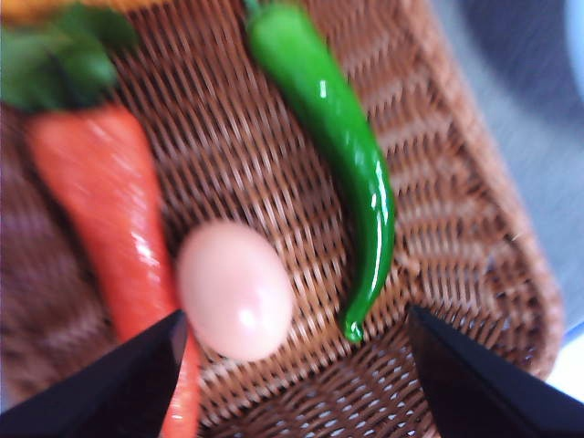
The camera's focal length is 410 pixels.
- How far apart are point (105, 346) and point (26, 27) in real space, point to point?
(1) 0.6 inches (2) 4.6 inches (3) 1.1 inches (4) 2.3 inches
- (2)
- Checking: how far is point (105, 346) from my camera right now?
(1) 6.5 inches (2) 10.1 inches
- (1)
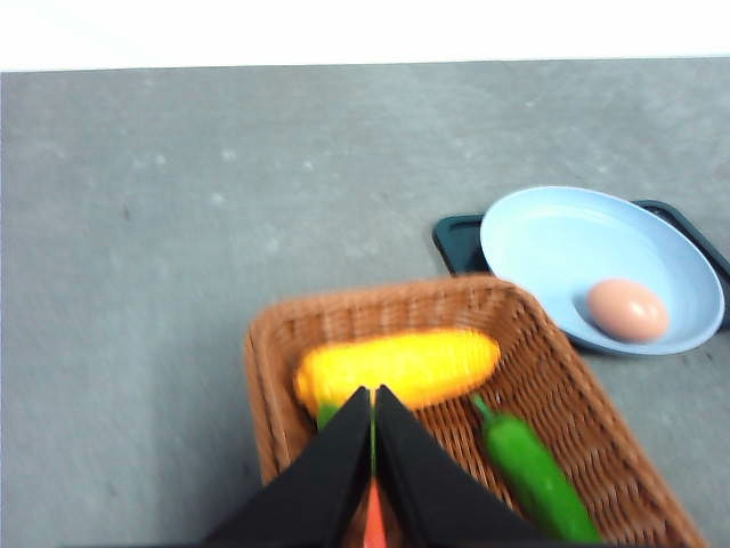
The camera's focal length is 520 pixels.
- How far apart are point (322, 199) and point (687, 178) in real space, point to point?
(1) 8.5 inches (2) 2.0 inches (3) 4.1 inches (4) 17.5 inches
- (4)
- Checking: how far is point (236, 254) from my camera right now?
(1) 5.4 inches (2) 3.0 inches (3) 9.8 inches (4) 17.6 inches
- (4)
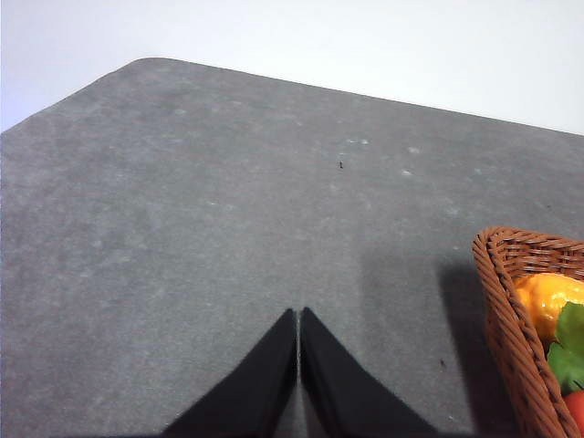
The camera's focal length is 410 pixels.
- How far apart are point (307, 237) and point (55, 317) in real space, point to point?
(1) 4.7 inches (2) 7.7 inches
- (2)
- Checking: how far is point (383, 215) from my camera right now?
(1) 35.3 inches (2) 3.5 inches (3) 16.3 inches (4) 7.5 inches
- (3)
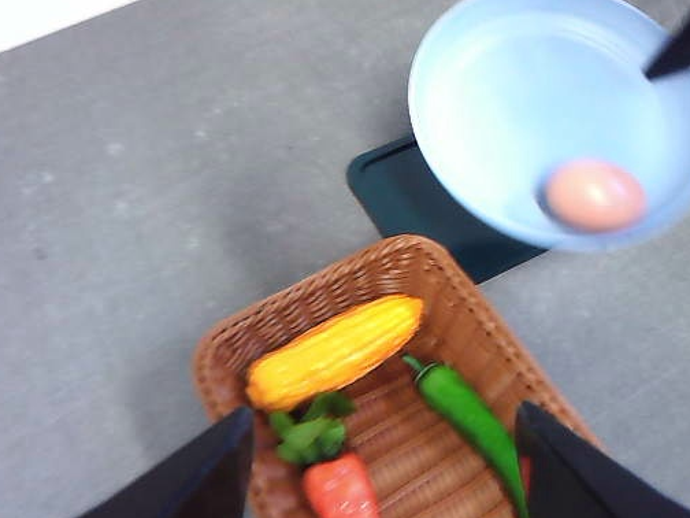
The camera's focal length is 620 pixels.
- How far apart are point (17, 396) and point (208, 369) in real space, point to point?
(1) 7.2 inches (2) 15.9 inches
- (1)
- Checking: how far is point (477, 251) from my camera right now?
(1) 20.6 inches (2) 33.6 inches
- (1)
